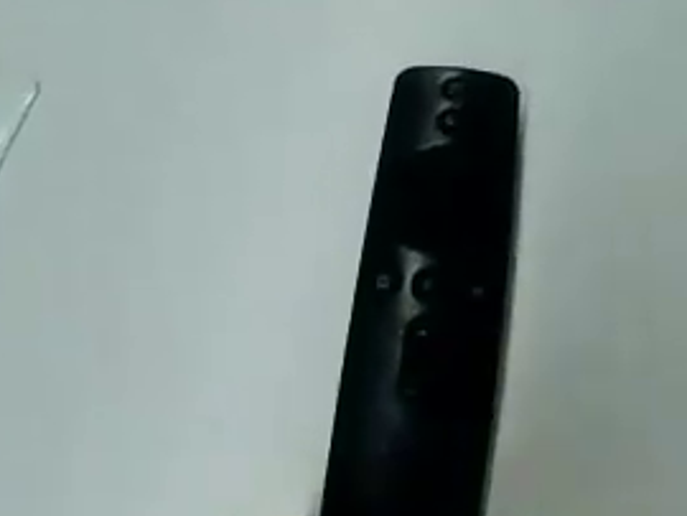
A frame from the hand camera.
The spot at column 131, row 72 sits 188mm from the camera.
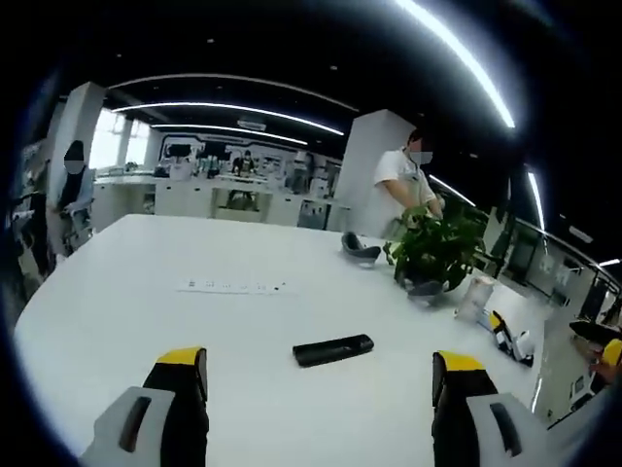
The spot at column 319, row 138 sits 4008mm from the camera.
